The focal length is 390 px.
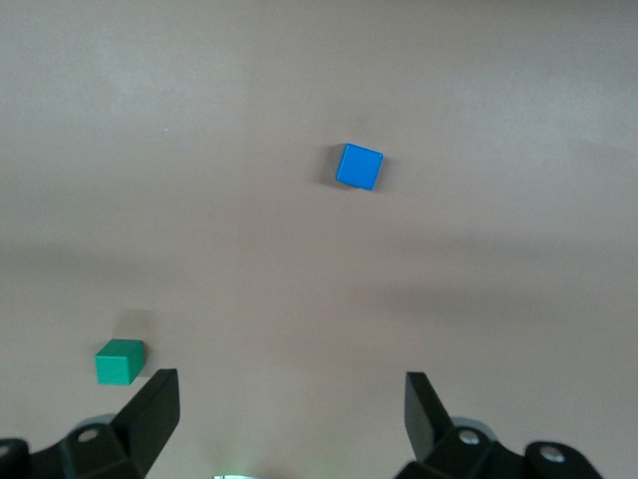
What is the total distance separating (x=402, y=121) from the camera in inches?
20.90

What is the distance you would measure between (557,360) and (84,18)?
33.69 inches

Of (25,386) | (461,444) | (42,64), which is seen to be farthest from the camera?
(25,386)

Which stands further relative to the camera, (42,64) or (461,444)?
(42,64)

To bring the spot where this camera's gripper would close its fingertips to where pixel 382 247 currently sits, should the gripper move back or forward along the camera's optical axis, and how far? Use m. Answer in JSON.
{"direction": "forward", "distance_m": 0.412}

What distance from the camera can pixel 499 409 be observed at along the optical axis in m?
0.650

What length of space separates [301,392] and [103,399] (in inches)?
12.96

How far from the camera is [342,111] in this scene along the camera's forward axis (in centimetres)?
52.6

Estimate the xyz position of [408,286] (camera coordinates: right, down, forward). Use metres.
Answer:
(0.133, 0.070, 0.592)

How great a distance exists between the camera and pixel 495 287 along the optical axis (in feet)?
1.952

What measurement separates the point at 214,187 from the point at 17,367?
1.457 ft

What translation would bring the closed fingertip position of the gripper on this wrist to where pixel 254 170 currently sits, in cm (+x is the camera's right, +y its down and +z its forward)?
(-8.3, -16.0, 38.0)

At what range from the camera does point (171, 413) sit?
0.483 ft

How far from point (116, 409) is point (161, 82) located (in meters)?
0.525

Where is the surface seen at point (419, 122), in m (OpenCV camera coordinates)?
(0.135, -0.164, 0.532)

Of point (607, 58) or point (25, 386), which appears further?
point (25, 386)

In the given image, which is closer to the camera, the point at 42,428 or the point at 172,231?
the point at 172,231

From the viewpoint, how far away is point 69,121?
52.2 cm

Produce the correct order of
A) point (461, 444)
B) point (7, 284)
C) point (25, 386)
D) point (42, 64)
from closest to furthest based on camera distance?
point (461, 444)
point (42, 64)
point (7, 284)
point (25, 386)

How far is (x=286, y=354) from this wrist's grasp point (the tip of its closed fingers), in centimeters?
47.2

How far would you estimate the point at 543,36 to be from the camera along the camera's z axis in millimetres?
506

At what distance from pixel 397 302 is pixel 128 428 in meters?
0.518

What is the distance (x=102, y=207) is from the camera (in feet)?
1.813

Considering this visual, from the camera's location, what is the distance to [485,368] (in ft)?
2.067

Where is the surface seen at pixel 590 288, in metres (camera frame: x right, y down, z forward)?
(0.421, 0.075, 0.598)

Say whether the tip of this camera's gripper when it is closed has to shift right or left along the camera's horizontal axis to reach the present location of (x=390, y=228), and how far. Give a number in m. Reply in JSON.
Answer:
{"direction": "right", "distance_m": 0.112}

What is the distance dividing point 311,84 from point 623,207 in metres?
0.490
